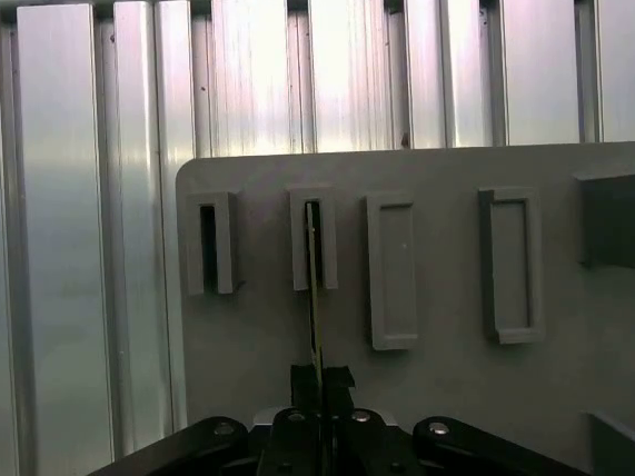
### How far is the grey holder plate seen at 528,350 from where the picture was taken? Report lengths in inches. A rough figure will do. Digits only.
7

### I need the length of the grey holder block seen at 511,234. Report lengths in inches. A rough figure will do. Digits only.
2

